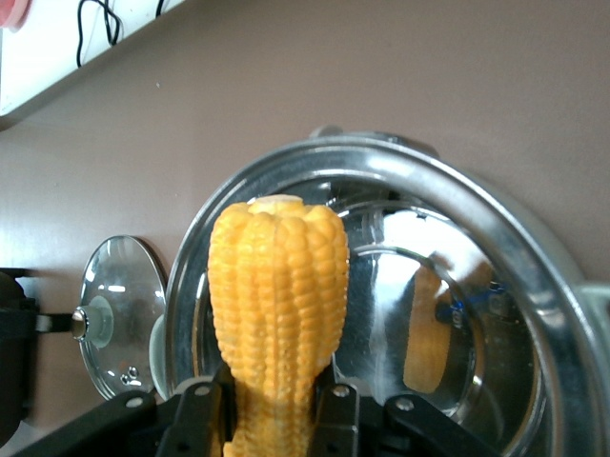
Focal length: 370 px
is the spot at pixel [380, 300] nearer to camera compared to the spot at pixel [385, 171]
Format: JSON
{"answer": false}

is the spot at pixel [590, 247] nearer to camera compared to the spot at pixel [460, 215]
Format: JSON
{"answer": false}

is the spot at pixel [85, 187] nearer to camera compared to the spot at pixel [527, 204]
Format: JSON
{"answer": false}

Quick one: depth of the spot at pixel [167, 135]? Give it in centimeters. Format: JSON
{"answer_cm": 49.2}

